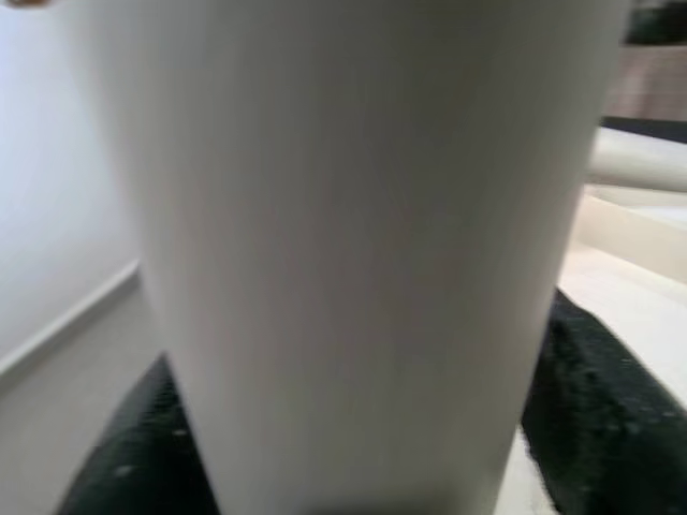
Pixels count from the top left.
Input: is the spot at [550, 485] behind the spot at [443, 221] depth-wise
Output: yes
Input: How far off is the spot at [264, 330] from the spot at [550, 485]? (in cm)
Output: roughly 5.3cm
Input: Camera distance of the leg at [355, 214]? (in cm)
Output: roughly 4.5cm
Input: Give the depth of the spot at [420, 142] relative to the camera. (in cm)
Output: roughly 4.2cm
Input: Is the distance from the camera to the spot at [348, 92] greater than the distance to the spot at [567, 355]?
Output: no
